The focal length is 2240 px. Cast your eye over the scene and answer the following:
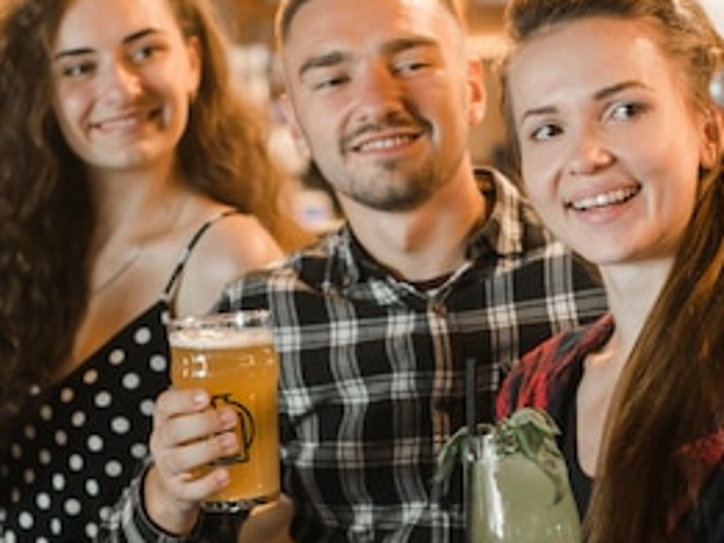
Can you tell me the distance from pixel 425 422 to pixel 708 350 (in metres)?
0.50

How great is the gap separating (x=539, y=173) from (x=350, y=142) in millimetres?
418

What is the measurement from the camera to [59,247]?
2.83m

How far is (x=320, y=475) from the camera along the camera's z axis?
2.44 m

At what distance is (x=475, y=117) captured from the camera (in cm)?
258

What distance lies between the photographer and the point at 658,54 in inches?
82.4

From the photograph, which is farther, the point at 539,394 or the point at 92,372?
the point at 92,372

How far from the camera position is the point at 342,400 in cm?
244

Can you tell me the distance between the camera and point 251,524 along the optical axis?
2.57 meters

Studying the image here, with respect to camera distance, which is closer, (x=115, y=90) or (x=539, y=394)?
(x=539, y=394)

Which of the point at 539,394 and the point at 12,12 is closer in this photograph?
the point at 539,394

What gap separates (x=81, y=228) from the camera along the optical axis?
286cm

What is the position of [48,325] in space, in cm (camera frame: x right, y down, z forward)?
(-39, 7, 278)

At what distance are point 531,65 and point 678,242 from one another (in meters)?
0.22

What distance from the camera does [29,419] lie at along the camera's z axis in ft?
8.93

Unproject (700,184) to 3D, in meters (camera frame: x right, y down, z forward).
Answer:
(0.31, -0.08, 2.10)

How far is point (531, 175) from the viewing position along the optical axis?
2.09 metres

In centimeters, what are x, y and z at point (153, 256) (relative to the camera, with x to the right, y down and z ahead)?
(-26, -2, 277)

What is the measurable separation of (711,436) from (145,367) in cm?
90

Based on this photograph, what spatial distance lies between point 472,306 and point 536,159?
14.7 inches

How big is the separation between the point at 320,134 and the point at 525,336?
1.06ft
